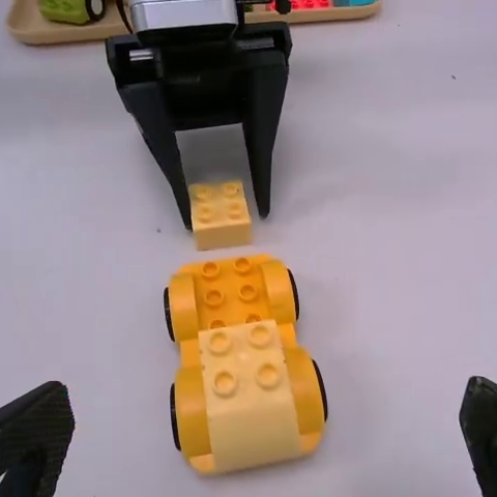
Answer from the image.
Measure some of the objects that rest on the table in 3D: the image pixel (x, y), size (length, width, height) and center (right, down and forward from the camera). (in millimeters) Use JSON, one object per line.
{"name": "yellow toy car", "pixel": [244, 393], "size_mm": [92, 58, 42], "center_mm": [-4, 44, 175]}

